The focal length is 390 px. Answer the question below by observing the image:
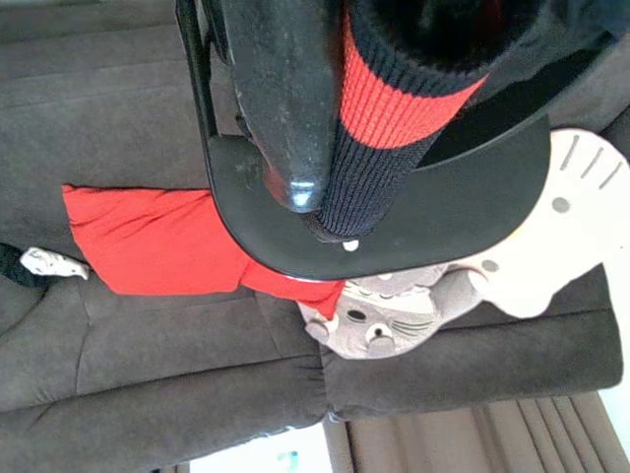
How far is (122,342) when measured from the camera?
3.154 feet

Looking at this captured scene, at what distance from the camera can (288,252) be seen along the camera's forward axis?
1.562ft

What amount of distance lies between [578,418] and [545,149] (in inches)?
44.27

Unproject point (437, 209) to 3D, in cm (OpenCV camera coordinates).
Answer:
(15.1, -3.8, 48.7)

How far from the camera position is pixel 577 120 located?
29.84 inches

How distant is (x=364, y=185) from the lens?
70 mm

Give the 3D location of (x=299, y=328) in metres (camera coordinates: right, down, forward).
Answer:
(-0.041, 0.230, 1.026)

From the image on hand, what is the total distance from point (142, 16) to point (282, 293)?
2.018ft

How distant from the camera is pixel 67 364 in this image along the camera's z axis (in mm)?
952

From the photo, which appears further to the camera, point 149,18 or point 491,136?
point 149,18

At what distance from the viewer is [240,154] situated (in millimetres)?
459

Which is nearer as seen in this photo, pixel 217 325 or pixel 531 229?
pixel 531 229

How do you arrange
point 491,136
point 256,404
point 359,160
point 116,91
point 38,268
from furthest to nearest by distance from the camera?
point 256,404, point 38,268, point 116,91, point 491,136, point 359,160

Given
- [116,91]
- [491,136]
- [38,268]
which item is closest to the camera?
[491,136]

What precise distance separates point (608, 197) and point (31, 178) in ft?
3.452

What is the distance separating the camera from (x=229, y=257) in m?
0.823

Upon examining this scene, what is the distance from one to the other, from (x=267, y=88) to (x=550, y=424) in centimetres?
148.9

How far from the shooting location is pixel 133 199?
0.702 m

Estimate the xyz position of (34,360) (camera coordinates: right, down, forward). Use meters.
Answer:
(-0.677, 0.291, 0.943)

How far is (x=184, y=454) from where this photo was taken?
100.2 centimetres

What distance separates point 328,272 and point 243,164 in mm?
165

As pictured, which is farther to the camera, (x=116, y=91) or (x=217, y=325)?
(x=217, y=325)

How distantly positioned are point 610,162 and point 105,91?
35.35 inches
